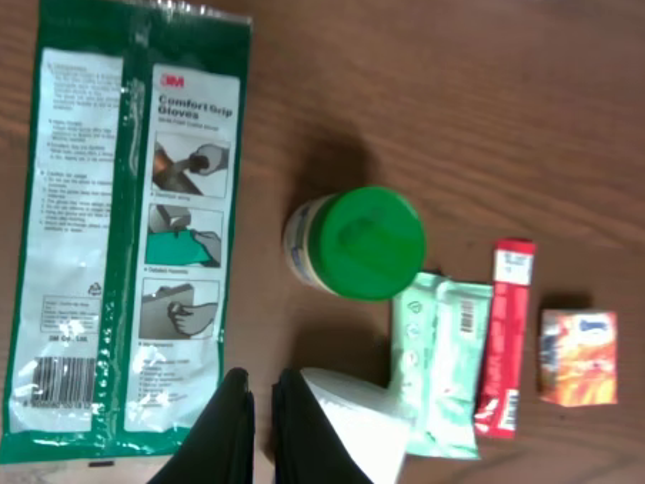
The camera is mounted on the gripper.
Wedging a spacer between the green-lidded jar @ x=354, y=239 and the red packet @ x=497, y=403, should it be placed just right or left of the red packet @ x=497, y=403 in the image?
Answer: Left.
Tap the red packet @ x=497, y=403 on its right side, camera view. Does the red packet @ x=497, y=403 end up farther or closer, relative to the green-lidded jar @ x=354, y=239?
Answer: Closer.
